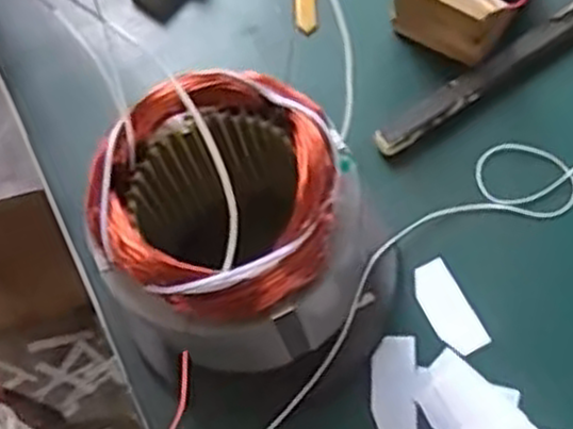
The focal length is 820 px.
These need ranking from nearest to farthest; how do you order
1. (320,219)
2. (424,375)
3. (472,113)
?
(320,219)
(424,375)
(472,113)

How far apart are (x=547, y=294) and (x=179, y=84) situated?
31.7 cm

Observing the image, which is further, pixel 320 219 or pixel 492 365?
pixel 492 365

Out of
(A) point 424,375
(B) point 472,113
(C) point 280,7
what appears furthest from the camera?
(C) point 280,7

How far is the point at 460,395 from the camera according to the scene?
0.555 m

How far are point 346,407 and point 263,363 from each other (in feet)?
0.216

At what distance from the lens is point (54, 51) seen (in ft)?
2.422

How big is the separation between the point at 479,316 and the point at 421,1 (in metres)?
0.245

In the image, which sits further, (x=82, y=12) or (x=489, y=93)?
(x=82, y=12)

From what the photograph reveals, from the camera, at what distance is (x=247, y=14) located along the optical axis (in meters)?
0.695

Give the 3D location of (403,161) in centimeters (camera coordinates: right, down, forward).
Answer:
(9.1, -4.1, 62.9)

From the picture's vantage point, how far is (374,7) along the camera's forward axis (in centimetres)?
70.2

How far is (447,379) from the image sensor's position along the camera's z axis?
0.560 meters

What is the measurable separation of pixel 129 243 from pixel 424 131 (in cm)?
28.4

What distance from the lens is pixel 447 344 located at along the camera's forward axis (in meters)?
0.568

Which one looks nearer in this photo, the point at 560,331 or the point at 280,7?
the point at 560,331

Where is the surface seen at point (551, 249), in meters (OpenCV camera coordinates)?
(0.197, 0.026, 0.598)

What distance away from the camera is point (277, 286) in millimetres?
432

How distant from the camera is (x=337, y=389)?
0.557 m

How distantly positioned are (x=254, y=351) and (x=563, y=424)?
0.737 ft

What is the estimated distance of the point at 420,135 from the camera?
62.6cm

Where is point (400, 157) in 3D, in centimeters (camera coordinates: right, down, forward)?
(8.9, -4.5, 62.8)

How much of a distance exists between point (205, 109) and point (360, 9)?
0.274 m
